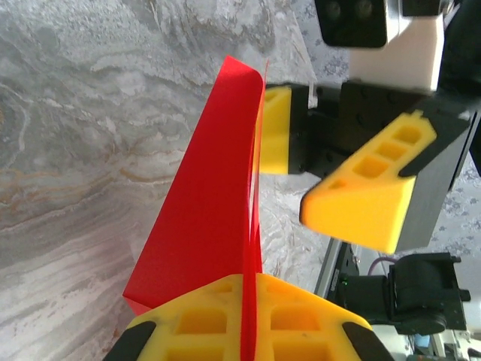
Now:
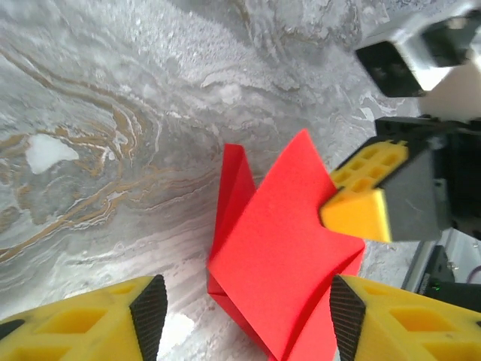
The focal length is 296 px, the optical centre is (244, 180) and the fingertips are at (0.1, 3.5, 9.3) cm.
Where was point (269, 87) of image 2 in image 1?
[179, 80]
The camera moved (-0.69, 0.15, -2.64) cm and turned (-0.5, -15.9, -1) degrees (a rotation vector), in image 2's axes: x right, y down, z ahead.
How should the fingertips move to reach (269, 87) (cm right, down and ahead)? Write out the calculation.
In image 1: (179, 80)
Lens distortion: small
Corrected for the turn = (179, 80) rotated by (0.5, 15.9, 1) degrees = (264, 79)
Parallax in y = 79 - 87 = -8 px, too small to triangulate
Depth: about 26.2 cm
Right of the camera = (x - centre x) * depth / focal length = (269 - 244) * 26.2 / 296 = 2.2 cm
Down from the camera = (y - centre y) * depth / focal length = (87 - 180) * 26.2 / 296 = -8.2 cm
From the fingertips = (right, down, depth) - fingertips = (2.2, -8.2, 26.2) - (0.1, 3.5, 9.3) = (2.1, -11.7, 16.9) cm
If I closed now, would that point be between the fingertips? no
